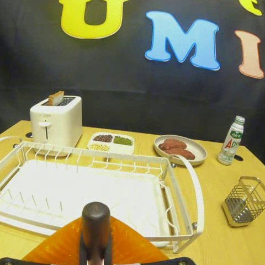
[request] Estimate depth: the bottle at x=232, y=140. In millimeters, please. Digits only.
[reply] 589
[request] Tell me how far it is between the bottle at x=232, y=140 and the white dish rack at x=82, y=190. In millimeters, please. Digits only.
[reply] 537
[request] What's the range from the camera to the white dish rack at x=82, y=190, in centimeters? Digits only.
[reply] 38.7
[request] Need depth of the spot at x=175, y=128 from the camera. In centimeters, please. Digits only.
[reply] 87.4
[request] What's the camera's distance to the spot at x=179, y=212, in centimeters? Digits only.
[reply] 35.4
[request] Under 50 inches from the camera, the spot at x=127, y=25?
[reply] Yes.
